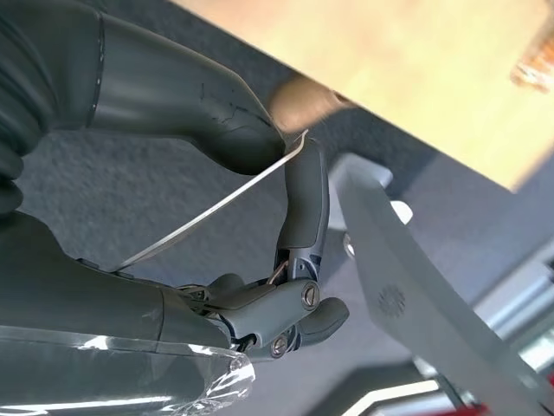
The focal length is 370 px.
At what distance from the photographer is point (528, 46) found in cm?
30.7

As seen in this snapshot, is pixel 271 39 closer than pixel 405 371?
Yes

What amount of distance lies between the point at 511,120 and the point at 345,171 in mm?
1001

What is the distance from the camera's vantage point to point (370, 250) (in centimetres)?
118.0

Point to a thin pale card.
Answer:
(209,212)

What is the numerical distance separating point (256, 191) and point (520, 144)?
994 mm

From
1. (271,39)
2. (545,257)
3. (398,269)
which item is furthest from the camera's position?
(545,257)

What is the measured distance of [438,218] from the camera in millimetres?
1908

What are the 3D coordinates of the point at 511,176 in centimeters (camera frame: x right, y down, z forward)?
(27.2, -3.7, 42.8)

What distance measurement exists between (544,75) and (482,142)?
0.246ft

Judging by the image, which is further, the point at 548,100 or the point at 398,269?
the point at 398,269

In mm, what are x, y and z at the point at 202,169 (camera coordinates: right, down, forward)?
(-238, -123, 1197)

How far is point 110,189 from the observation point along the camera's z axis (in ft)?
3.71

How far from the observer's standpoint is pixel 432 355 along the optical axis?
965 millimetres

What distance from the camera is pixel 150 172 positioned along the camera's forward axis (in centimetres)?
114.1

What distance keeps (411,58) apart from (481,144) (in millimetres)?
150

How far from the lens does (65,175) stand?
1.05 meters

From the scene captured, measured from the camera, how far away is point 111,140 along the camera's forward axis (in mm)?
1032
